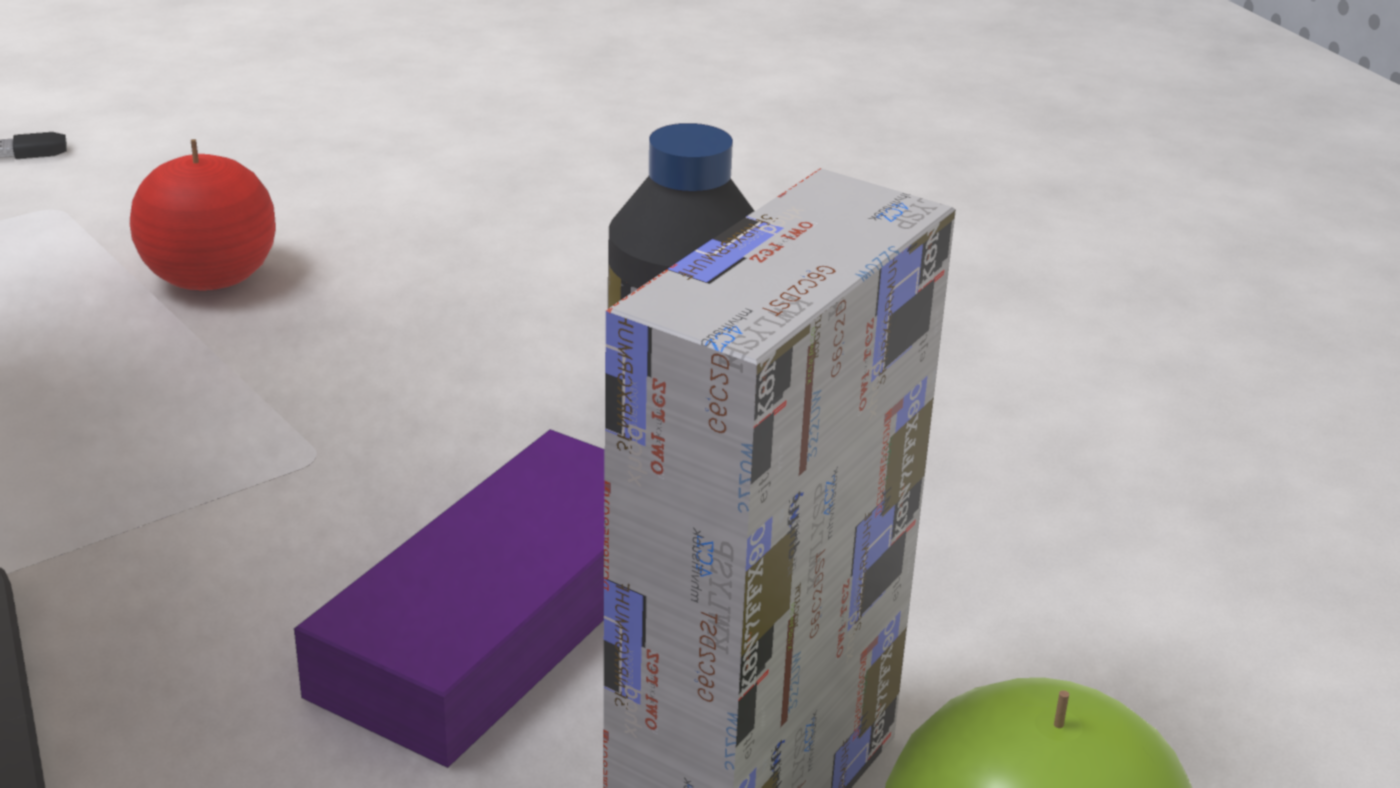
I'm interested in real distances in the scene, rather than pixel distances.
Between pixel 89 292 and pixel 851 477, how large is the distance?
443 millimetres

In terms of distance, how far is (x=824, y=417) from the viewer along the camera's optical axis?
437mm

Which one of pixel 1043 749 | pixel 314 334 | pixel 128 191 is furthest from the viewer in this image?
pixel 128 191

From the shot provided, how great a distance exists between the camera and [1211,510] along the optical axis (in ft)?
2.200

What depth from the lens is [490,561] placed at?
582mm

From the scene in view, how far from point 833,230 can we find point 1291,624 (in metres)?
0.261

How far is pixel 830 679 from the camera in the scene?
49.6 centimetres

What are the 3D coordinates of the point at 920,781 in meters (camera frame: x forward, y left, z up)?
(0.458, -0.055, -0.097)

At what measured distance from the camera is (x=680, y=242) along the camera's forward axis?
64.5 cm

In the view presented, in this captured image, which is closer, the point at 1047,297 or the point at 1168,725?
the point at 1168,725

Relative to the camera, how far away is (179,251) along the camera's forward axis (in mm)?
755

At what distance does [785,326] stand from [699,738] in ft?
0.380

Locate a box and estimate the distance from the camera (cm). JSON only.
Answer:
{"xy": [467, 606], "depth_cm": 56.2}

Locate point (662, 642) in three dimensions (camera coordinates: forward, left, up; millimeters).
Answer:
(453, 9, -62)

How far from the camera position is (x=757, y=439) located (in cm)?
40.9

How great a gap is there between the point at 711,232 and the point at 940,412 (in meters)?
0.135

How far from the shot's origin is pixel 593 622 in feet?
1.960

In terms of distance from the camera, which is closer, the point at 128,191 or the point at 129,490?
the point at 129,490
